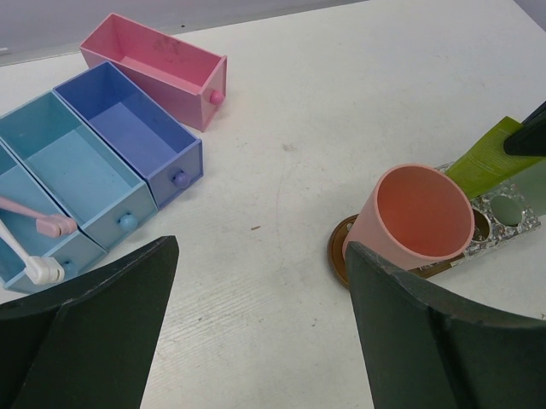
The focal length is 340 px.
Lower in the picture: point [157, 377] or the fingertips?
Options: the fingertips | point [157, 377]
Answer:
point [157, 377]
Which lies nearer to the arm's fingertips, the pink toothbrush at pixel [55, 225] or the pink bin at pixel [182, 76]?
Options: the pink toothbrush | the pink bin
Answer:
the pink toothbrush
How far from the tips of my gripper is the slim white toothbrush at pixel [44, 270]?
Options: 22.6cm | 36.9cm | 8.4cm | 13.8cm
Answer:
22.6cm
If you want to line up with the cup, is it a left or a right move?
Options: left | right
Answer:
right
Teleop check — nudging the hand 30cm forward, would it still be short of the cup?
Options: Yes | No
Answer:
No
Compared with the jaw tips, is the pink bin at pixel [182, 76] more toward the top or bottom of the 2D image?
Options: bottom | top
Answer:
top
